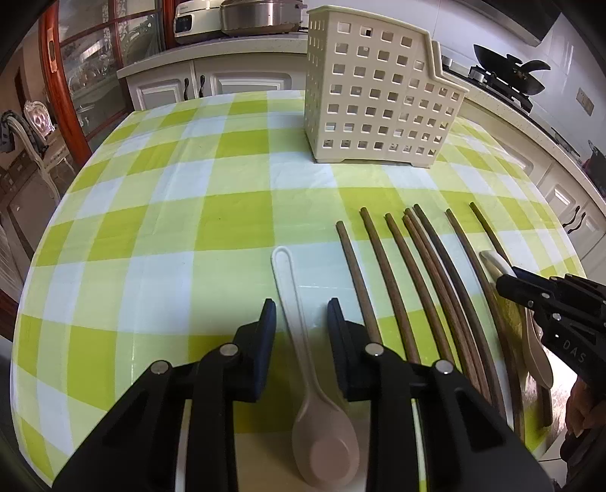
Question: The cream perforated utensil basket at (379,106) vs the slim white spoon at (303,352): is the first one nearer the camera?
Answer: no

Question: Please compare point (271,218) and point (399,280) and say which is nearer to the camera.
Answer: point (399,280)

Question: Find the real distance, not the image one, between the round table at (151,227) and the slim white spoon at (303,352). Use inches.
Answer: 5.8 inches

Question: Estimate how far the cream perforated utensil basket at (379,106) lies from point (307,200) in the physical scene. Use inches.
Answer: 4.1 inches

